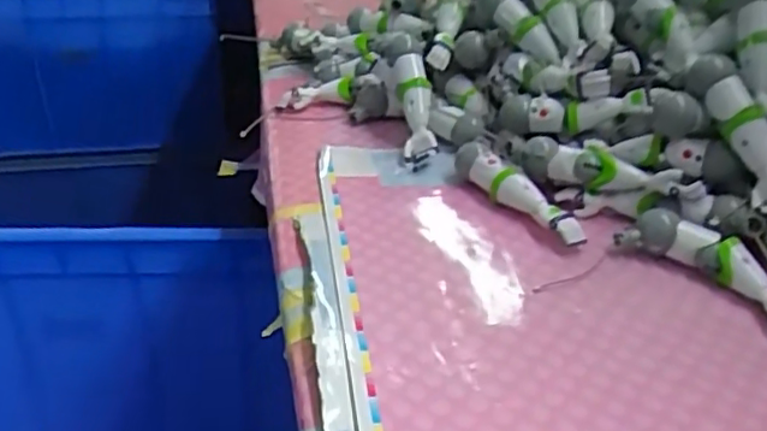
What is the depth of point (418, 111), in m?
0.671
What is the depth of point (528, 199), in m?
0.582
